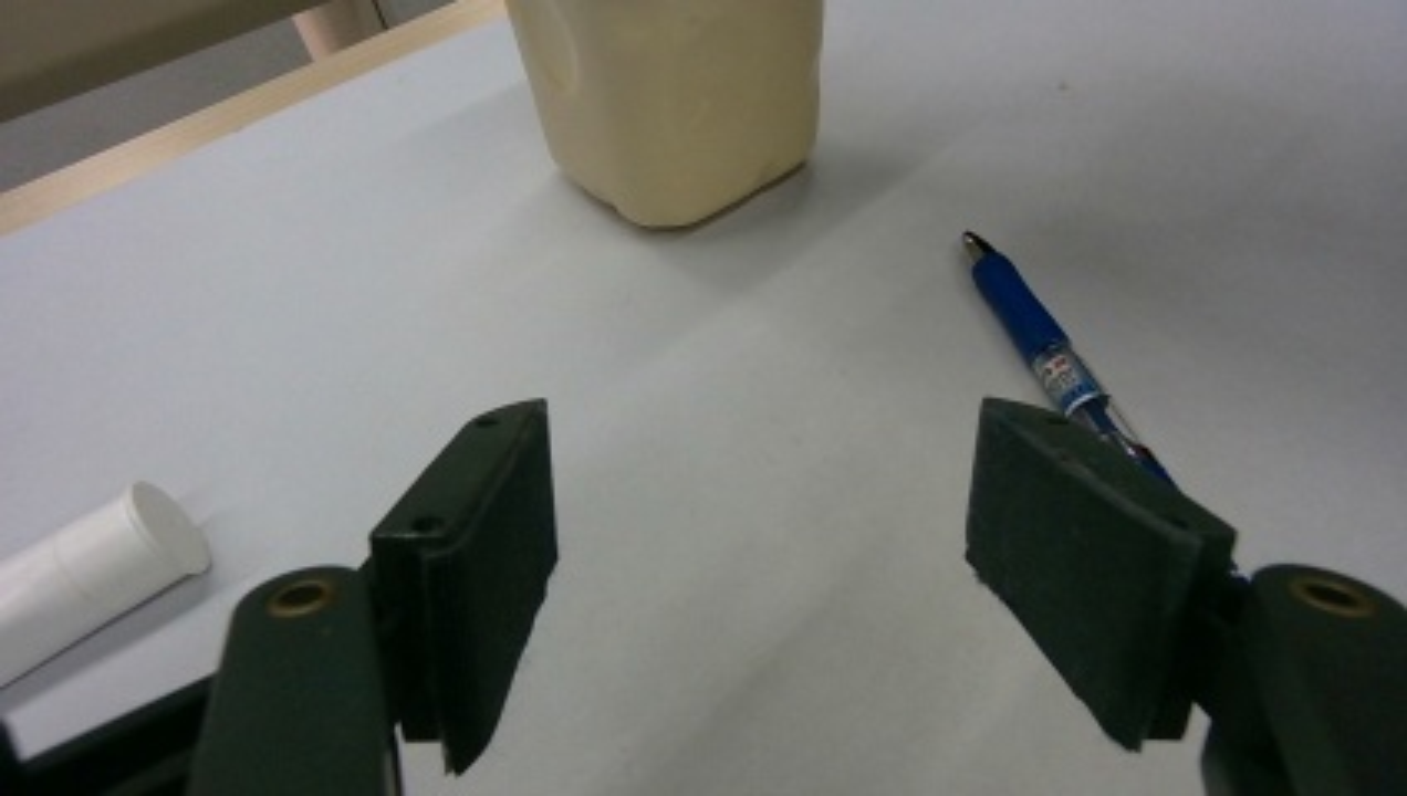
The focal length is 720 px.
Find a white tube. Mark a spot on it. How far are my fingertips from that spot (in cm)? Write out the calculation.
Where the fingertips would meet: at (764, 446), depth ≈ 11.4 cm
White tube: at (91, 565), depth ≈ 16.2 cm
Ahead = object depth - fingertip depth = 16.2 - 11.4 = 4.8 cm
Right of the fingertips ≈ -14.9 cm
Down from the fingertips ≈ 3.0 cm
Distance = √(ahead² + right² + down²) = √(4.8² + (-14.9)² + 3.0²) = 15.9 cm
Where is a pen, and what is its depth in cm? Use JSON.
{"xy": [1036, 339], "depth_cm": 19.4}
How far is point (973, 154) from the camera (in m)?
0.269
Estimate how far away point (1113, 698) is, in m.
0.073
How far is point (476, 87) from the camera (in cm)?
34.2
